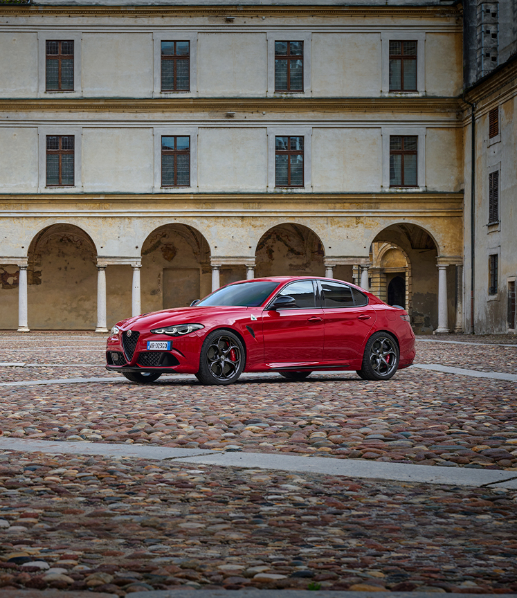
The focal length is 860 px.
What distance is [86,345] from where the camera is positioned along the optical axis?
2583cm

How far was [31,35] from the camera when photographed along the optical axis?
117ft

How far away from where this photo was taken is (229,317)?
11.6 metres

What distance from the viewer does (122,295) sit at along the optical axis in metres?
40.0

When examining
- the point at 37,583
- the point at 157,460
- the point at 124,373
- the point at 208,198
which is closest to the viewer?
the point at 37,583

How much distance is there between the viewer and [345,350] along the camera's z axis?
40.5 feet

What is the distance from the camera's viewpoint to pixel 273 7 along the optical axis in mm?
35400

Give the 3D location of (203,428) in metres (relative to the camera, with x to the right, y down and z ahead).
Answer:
(-0.47, 1.10, 7.37)

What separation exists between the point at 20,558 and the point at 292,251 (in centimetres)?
3827

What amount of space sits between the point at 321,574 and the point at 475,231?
3248 cm

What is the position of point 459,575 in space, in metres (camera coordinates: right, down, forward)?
(0.75, 1.03, 3.23)

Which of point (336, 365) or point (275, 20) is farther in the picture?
point (275, 20)

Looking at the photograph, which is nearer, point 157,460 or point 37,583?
point 37,583

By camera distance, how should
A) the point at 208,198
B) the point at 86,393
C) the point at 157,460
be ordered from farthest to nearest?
the point at 208,198, the point at 86,393, the point at 157,460

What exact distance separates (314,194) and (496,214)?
719cm

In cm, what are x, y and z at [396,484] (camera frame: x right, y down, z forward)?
(81, 108, 504)

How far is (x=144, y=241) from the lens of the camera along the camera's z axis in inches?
1536

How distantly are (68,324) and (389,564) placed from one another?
3772 centimetres

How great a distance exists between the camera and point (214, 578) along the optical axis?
3.19 m

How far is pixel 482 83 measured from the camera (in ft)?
108

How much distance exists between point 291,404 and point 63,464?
394cm

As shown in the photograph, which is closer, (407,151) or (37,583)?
(37,583)

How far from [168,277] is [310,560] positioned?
37325 millimetres
